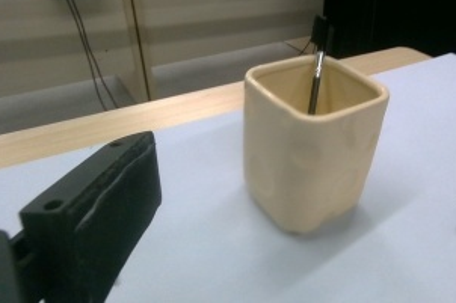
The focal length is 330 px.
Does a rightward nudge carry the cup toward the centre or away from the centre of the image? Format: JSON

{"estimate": "away from the centre"}

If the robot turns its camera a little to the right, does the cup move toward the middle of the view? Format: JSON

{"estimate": "yes"}

